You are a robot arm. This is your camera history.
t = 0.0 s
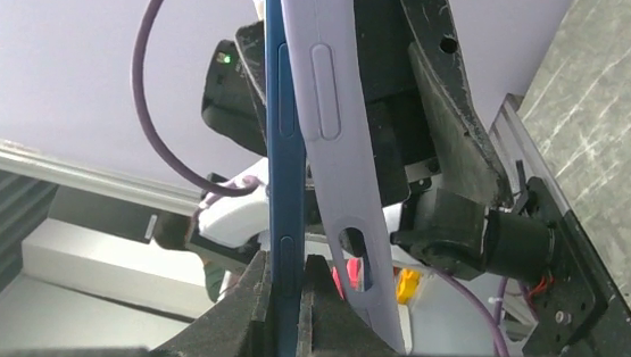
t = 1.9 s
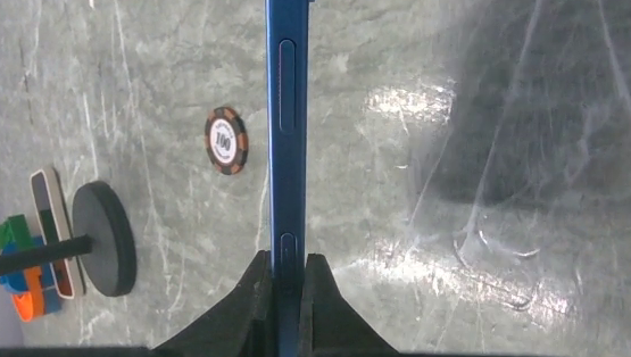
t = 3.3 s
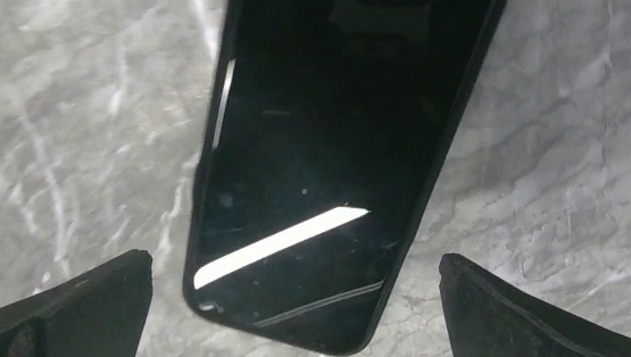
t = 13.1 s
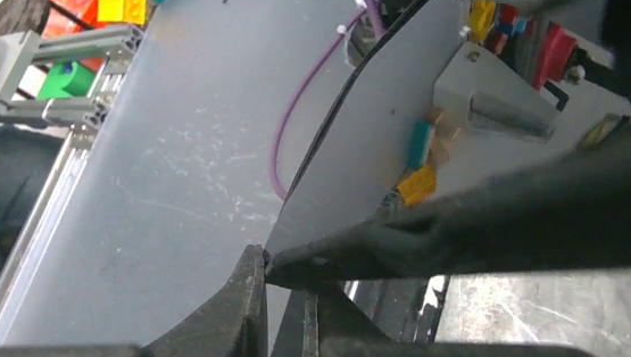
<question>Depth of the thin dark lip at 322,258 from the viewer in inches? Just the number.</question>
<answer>4.1</answer>
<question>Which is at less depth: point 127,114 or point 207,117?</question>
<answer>point 207,117</answer>
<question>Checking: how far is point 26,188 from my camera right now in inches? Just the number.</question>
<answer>35.9</answer>
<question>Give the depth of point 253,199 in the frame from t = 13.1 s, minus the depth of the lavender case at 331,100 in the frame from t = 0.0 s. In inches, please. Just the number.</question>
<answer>14.2</answer>
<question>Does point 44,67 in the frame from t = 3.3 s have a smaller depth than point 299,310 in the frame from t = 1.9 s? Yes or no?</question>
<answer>no</answer>
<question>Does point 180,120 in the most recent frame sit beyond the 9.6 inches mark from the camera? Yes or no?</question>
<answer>yes</answer>
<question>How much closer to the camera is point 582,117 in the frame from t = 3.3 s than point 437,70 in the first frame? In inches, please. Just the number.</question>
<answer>2.1</answer>
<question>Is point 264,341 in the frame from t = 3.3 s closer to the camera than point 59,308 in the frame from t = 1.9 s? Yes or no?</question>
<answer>yes</answer>
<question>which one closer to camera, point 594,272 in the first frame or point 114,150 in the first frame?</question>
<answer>point 594,272 in the first frame</answer>
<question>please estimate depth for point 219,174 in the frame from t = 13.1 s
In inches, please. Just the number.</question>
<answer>19.4</answer>
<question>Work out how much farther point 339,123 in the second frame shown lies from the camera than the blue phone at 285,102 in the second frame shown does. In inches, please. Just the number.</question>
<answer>5.2</answer>
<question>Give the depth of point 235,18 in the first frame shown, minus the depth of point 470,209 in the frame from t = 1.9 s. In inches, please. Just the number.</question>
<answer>19.2</answer>
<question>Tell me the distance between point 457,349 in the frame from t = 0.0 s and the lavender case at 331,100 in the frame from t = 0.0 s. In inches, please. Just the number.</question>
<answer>24.5</answer>
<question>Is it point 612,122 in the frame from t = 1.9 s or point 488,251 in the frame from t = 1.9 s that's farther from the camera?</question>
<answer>point 488,251 in the frame from t = 1.9 s</answer>
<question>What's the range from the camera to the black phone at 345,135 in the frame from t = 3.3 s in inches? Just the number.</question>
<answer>6.2</answer>
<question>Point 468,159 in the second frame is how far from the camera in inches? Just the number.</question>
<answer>7.2</answer>
